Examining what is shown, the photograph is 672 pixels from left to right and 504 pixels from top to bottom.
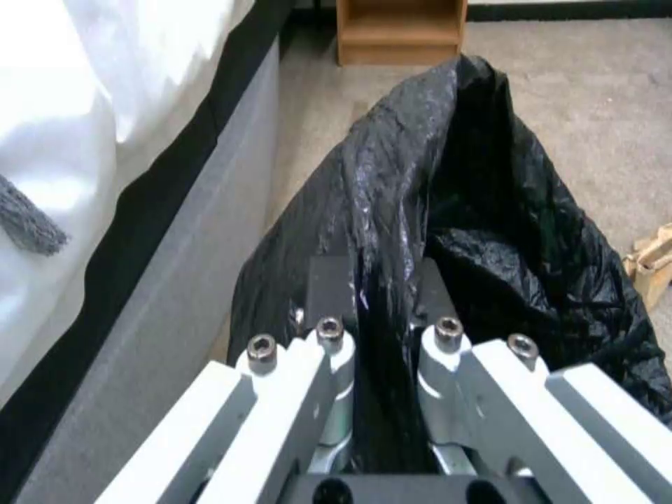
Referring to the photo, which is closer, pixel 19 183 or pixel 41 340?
pixel 19 183

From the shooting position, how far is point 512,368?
0.247 feet

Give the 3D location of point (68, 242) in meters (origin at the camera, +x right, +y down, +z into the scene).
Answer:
(-0.177, -0.004, 0.223)

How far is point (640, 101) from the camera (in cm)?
90.3

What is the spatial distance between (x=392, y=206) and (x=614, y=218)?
76.8cm

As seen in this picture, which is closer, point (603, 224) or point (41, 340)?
point (41, 340)

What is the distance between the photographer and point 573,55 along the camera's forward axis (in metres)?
1.076

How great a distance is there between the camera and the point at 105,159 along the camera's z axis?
0.257 meters

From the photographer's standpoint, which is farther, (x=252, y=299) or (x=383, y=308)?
(x=252, y=299)

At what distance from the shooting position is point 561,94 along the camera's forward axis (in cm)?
95.2

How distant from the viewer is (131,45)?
10.92 inches

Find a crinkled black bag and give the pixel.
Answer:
[490, 232]

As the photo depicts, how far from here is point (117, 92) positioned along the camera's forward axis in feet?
0.875

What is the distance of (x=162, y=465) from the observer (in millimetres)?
62

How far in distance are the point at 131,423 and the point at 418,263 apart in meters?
0.422

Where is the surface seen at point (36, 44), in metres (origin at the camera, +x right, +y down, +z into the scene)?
(-0.173, -0.089, 0.195)

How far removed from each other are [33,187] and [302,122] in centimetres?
80.7

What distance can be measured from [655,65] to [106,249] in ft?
4.625
